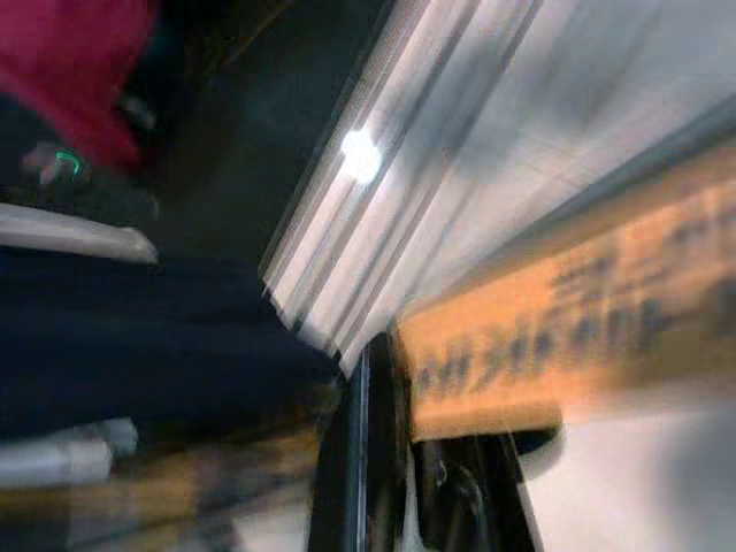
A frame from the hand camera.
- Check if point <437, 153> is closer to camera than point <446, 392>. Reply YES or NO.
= NO
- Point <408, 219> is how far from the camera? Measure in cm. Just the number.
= 86.2
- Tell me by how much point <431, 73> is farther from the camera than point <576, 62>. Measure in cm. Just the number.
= 12.7
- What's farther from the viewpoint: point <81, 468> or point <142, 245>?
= point <142, 245>
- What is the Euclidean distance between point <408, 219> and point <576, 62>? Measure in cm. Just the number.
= 36.7
